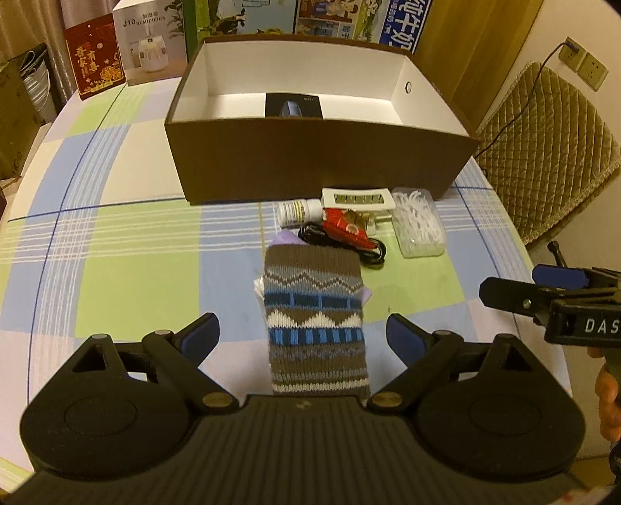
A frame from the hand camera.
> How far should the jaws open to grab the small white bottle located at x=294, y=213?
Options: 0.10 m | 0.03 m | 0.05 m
0.03 m
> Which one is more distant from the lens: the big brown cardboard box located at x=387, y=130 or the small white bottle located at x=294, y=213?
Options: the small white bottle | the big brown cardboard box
the small white bottle
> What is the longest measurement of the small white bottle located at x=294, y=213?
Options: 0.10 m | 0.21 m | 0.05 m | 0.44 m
0.05 m
